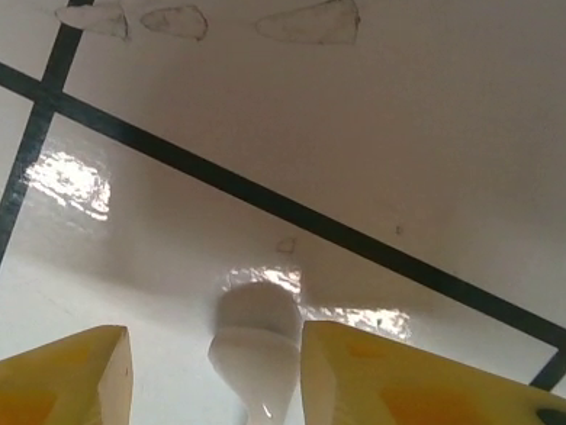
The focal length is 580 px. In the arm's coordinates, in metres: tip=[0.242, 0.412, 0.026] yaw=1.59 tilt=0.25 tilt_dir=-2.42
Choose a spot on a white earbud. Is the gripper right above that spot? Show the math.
White earbud: at (254, 367)
Spot straight below the gripper: (225, 310)
Offset right in the picture ≈ 0.006 m
Offset up in the picture ≈ -0.012 m
Picture right, in the arm's axes = (cos(yaw), sin(yaw)) = (cos(1.59), sin(1.59)) = (-0.019, 1.000)
Picture up, in the arm's axes = (-sin(yaw), cos(yaw)) = (-1.000, -0.019)
Move = offset right · picture right + offset up · picture up = 0.006 · (-0.019, 1.000) + (-0.012) · (-1.000, -0.019) = (0.012, 0.006) m
Target = tip + move = (0.242, 0.412) + (0.012, 0.006) = (0.254, 0.418) m
Distance to move = √(0.012² + 0.006²) = 0.013 m
Lined up (within 0.02 m)? 0.013 < 0.02, so yes
